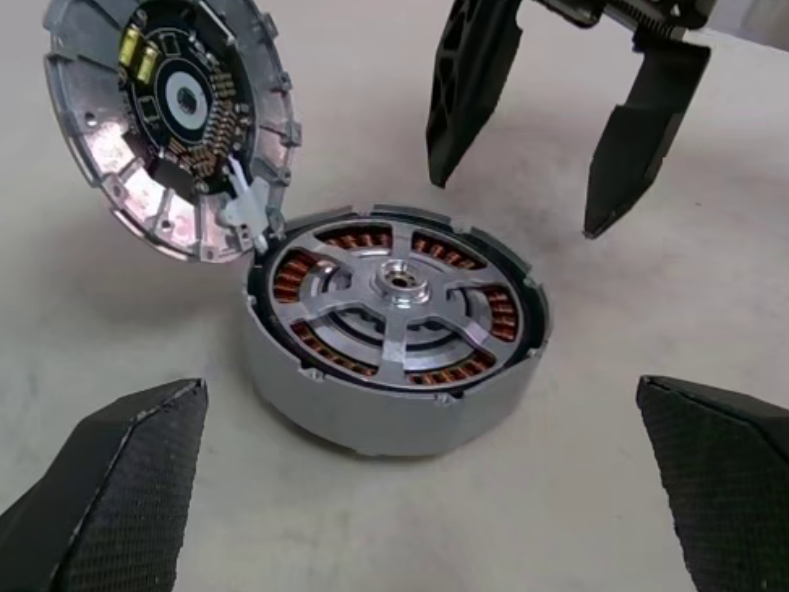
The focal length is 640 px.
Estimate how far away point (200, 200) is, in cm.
17.4
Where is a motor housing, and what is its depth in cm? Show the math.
Pixel: (318, 412)
Endpoints: (245, 331), (550, 331)
Apparent size = 550 - 245 = 305 px
Real size ≈ 8.7 cm
Depth = focal length × real size / apparent size = 640 × 8.7 / 305 = 18.3 cm
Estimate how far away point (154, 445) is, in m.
0.08
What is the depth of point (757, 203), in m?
0.30
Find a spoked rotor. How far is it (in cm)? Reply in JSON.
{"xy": [394, 310], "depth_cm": 18.3}
